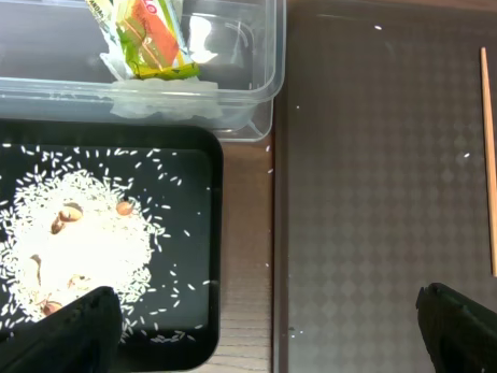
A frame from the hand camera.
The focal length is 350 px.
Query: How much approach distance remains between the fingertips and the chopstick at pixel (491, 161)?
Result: 25.4 cm
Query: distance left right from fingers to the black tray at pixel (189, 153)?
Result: Left by 7.1 cm
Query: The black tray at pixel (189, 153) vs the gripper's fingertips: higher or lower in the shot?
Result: Higher
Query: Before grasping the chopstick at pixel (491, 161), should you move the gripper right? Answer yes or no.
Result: Yes
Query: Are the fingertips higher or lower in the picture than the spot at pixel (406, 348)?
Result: Higher
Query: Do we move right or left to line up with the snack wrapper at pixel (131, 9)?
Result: Left
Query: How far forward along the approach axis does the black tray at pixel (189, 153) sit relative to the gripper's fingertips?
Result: 22.6 cm
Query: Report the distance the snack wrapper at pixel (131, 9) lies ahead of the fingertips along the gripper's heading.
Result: 20.9 cm
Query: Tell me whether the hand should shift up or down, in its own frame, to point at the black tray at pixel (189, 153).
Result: Down
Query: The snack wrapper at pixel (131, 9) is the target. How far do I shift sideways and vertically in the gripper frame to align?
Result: Left by 9.8 cm, then up by 7.3 cm
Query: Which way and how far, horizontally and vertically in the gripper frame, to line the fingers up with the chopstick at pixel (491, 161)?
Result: Right by 22.7 cm, then down by 6.6 cm
